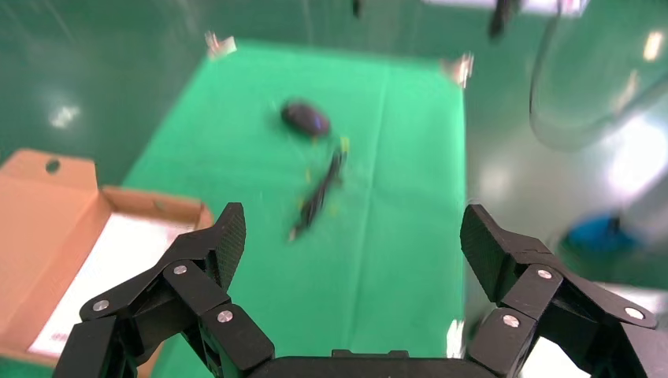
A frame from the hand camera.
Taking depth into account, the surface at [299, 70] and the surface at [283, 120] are 15 cm apart.
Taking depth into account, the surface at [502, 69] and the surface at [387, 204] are 44 cm apart.
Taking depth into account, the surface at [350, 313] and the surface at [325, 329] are 4 cm apart.
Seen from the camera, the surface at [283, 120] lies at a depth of 66 cm.
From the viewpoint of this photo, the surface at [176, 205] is 52 cm away.
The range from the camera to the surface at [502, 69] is 74 cm.
